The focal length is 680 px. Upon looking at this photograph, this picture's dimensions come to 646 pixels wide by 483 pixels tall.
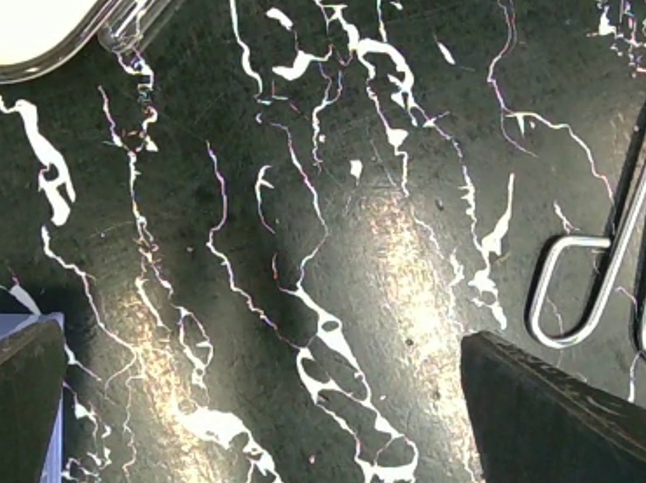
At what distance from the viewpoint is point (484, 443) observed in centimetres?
13.7

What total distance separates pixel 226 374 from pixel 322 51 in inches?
5.43

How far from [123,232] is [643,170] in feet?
0.702

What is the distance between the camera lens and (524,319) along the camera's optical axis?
11.46 inches

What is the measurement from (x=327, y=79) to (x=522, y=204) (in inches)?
3.79

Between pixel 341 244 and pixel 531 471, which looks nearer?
pixel 531 471

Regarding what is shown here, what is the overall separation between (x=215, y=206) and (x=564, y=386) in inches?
7.42

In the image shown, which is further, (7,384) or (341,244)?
(341,244)

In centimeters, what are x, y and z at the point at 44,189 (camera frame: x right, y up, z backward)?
(-11.3, 2.1, -26.9)

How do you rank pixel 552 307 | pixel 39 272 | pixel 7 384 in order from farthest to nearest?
pixel 552 307 → pixel 39 272 → pixel 7 384

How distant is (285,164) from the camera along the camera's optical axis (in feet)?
0.915

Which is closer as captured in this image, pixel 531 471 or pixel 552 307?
pixel 531 471

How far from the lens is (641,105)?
0.960 feet

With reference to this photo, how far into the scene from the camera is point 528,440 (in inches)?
4.54

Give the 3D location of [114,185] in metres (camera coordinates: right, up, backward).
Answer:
(-0.085, 0.023, -0.272)

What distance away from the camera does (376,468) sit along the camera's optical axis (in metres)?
0.287

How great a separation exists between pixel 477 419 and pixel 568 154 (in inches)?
7.08

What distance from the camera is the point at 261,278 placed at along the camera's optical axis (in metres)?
0.279

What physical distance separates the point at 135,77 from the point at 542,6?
0.553 ft

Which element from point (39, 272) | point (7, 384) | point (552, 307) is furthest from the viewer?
point (552, 307)

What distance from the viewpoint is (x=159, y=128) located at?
0.896ft

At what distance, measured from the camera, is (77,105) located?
0.269 m

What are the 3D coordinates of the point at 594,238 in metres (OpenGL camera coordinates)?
(0.111, 0.001, -0.288)
